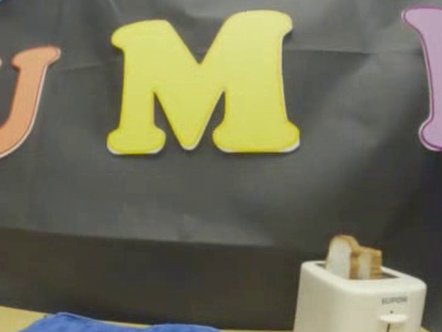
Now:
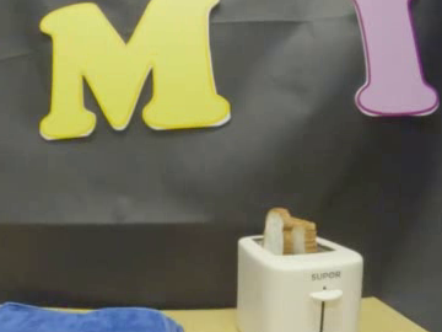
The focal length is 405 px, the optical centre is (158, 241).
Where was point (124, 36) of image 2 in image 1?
[197, 56]
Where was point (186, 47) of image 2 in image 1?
[258, 72]
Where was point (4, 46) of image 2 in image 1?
[72, 56]
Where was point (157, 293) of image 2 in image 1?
[213, 311]
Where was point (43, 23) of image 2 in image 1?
[115, 37]
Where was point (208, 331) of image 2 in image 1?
out of view
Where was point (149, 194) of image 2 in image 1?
[215, 214]
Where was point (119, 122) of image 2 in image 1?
[189, 142]
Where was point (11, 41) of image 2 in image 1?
[80, 52]
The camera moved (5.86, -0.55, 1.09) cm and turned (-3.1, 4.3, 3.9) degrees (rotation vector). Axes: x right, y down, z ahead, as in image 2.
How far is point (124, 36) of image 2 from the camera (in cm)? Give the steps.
In image 1: (197, 56)
Lens distortion: too large to triangulate
Depth by eye ≈ 68.8 cm
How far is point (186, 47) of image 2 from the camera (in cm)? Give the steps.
In image 1: (258, 72)
Lens distortion: too large to triangulate
Depth by eye ≈ 65.4 cm
